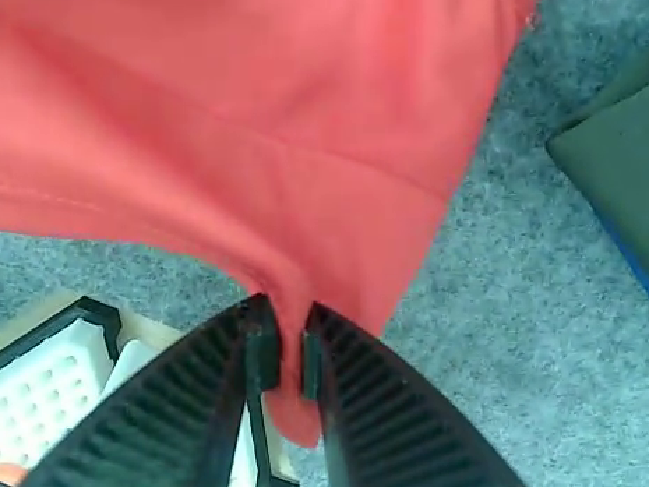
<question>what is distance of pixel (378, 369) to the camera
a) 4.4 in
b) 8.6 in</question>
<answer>a) 4.4 in</answer>
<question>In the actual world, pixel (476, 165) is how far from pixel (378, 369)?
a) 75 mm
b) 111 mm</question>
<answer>b) 111 mm</answer>
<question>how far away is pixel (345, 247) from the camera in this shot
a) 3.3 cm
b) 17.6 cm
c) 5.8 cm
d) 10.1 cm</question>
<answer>b) 17.6 cm</answer>
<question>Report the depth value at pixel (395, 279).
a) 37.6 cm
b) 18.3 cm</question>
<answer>b) 18.3 cm</answer>
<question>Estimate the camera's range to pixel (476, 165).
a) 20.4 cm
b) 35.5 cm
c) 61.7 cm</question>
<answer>a) 20.4 cm</answer>
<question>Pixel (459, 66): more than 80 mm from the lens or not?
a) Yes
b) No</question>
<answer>a) Yes</answer>
